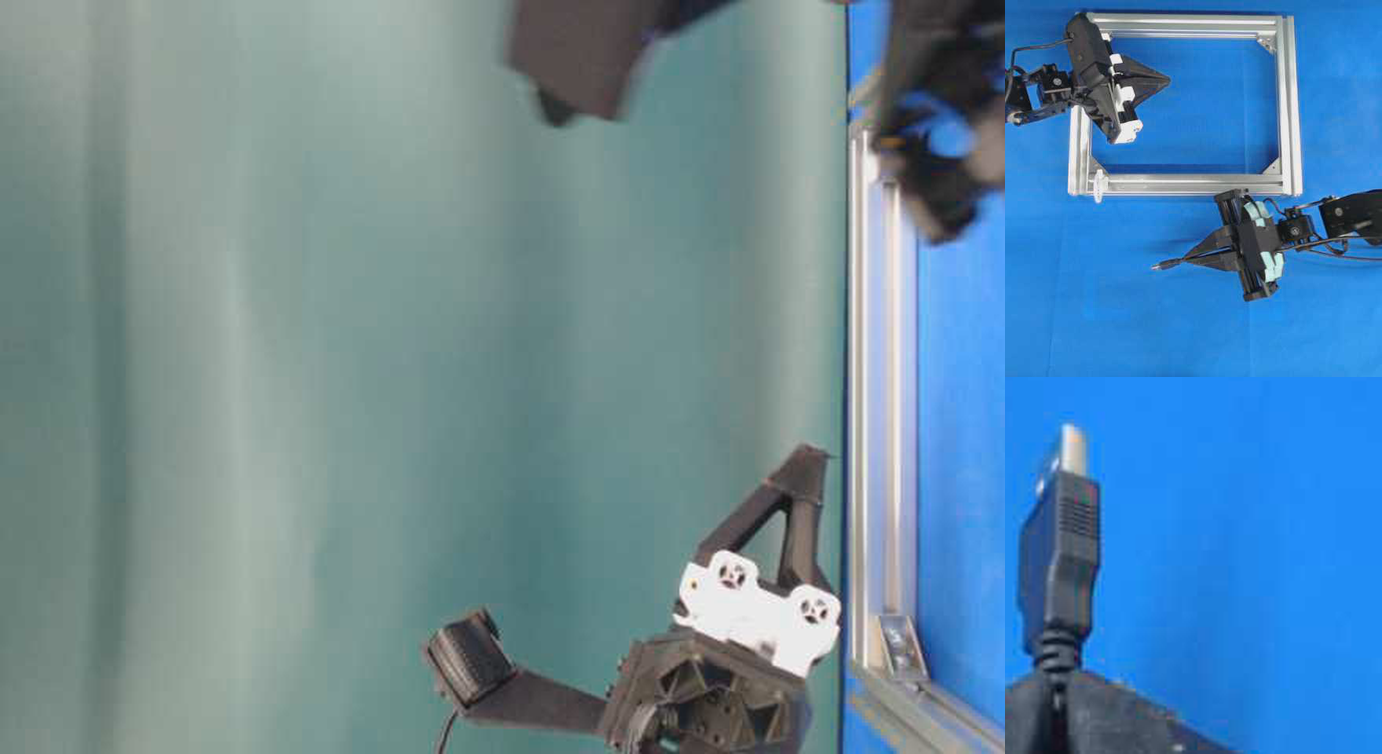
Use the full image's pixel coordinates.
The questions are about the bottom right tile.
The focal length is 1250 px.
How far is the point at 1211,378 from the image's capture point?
0.865ft

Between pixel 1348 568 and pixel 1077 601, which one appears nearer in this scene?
pixel 1077 601

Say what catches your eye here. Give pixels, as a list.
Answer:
- wire [1057,562]

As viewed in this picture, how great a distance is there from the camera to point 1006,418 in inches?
9.80

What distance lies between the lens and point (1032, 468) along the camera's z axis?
0.797ft

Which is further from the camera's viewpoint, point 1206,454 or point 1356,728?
point 1206,454

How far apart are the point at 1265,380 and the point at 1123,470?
40 mm

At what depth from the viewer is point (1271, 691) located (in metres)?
0.223

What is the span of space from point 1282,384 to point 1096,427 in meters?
0.042

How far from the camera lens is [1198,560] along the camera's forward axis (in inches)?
9.32

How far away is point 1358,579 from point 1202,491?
3.4cm

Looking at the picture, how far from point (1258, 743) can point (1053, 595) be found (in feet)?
0.258

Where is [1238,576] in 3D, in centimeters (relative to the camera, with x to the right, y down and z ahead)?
(0.8, 0.2, 23.6)

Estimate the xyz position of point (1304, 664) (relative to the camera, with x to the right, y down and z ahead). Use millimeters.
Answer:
(20, 18, 227)

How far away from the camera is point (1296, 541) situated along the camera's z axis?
243 mm

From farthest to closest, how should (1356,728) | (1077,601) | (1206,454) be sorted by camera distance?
(1206,454) > (1356,728) > (1077,601)

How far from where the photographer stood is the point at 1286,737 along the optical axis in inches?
8.57

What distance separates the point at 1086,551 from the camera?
0.153 metres
